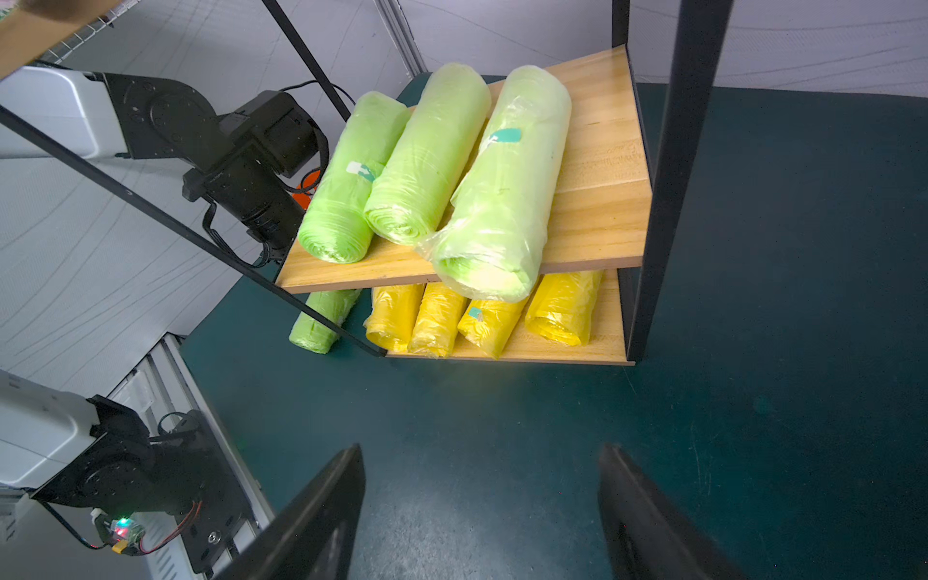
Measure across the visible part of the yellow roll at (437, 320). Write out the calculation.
Real span ≈ 4.4 cm
Edge pixels: (418, 315), (456, 326)
Apparent span = √((456 − 418)² + (326 − 315)²) = 40 px
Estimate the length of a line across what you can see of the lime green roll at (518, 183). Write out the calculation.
Real span ≈ 15.2 cm
Edge pixels: (461, 293), (567, 91)
Apparent span = √((567 − 461)² + (293 − 91)²) = 228 px
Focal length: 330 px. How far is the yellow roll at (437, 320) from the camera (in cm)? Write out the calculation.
Distance = focal length × real span / apparent span = 330 × 4.4 / 40 = 36.3 cm
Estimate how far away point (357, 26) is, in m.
0.666
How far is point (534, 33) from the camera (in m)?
0.559
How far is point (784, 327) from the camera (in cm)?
29.1
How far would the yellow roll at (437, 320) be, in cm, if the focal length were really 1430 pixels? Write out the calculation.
Distance = focal length × real span / apparent span = 1430 × 4.4 / 40 = 157.3 cm
